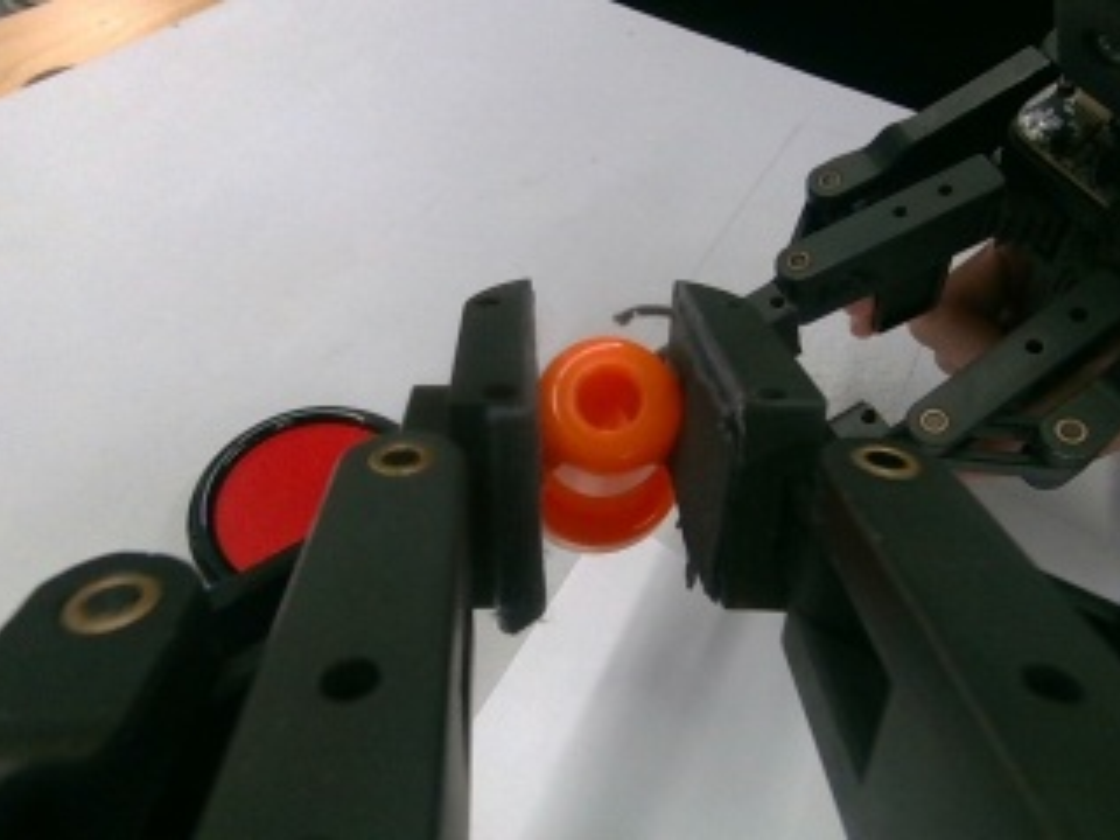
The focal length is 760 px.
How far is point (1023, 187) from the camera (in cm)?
15.6
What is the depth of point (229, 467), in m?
0.212
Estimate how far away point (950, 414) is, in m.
0.142
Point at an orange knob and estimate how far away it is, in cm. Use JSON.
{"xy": [607, 386], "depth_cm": 10.5}
